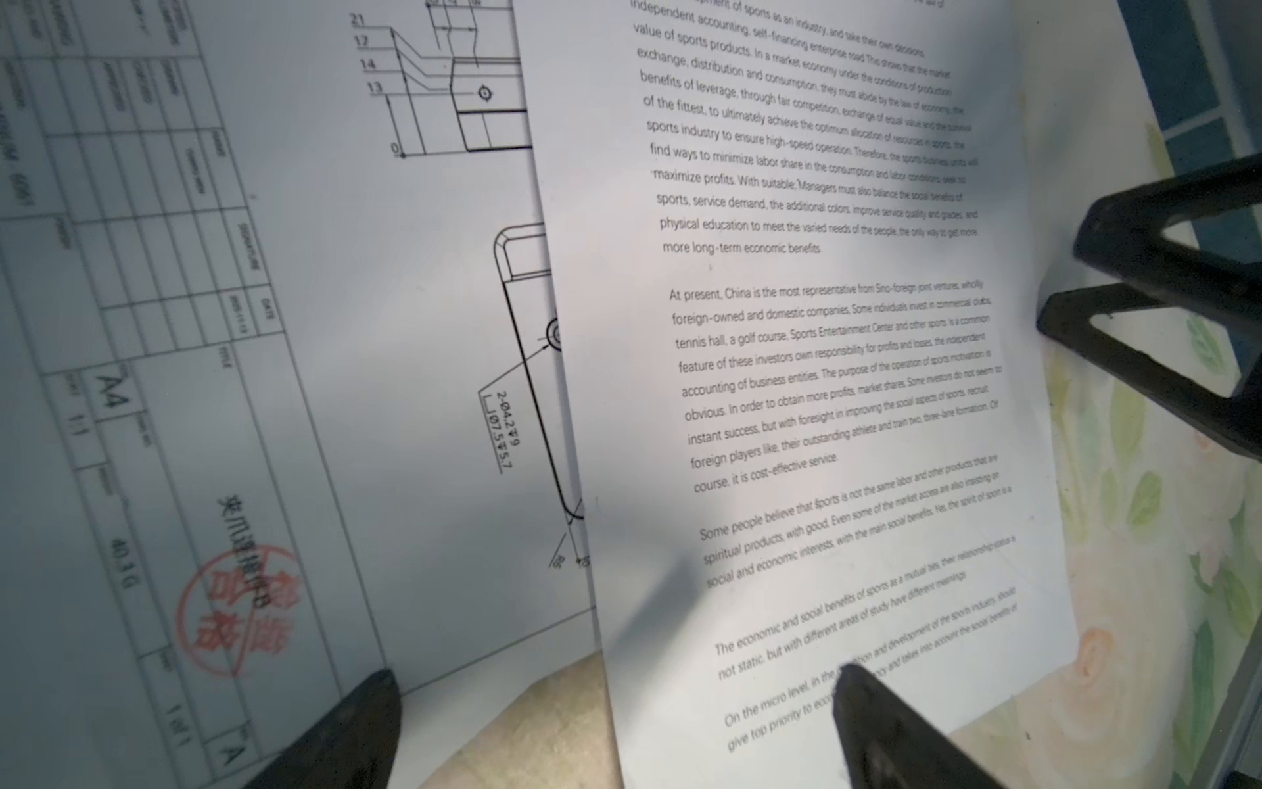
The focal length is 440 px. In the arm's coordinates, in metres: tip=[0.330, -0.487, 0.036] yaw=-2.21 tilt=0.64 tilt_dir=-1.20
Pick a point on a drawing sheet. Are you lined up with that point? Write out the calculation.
Drawing sheet: pixel (291, 497)
Spot straight below the gripper: (581, 647)
Error right in the picture ≈ -0.064 m
Error up in the picture ≈ 0.037 m
Picture right, in the arm's axes = (cos(yaw), sin(yaw)) = (cos(-2.21), sin(-2.21)) = (-0.597, -0.803)
Picture up, in the arm's axes = (-sin(yaw), cos(yaw)) = (0.803, -0.597)
Move = error right * picture right + error up * picture up = -0.064 * (-0.597, -0.803) + 0.037 * (0.803, -0.597) = (0.068, 0.029) m
Target = tip + move = (0.330, -0.487) + (0.068, 0.029) = (0.398, -0.458) m
Length of the move = sqrt(0.068^2 + 0.029^2) = 0.074 m
Lined up (within 0.02 m)? 0.074 >= 0.02, so no
